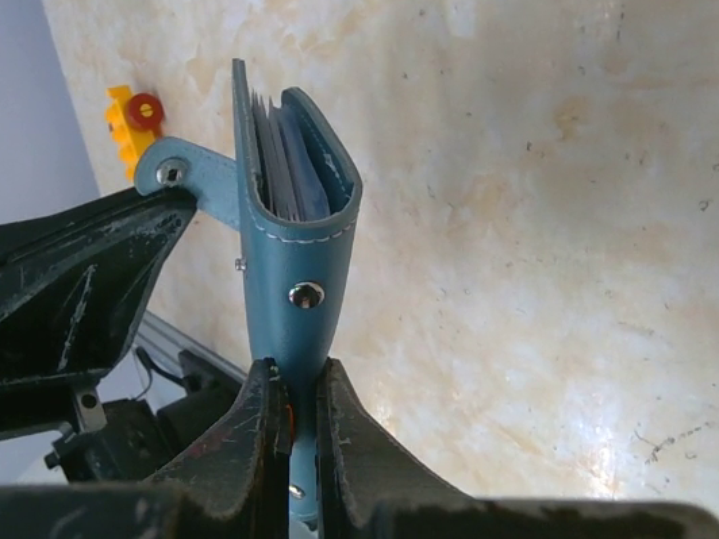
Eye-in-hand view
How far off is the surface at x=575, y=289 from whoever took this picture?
~219 millimetres
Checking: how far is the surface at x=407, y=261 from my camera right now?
~286 millimetres
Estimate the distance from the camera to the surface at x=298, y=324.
~118 millimetres
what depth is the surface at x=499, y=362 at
~261 millimetres
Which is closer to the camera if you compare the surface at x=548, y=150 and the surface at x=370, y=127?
the surface at x=548, y=150
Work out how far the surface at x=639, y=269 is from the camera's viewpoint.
~198 millimetres
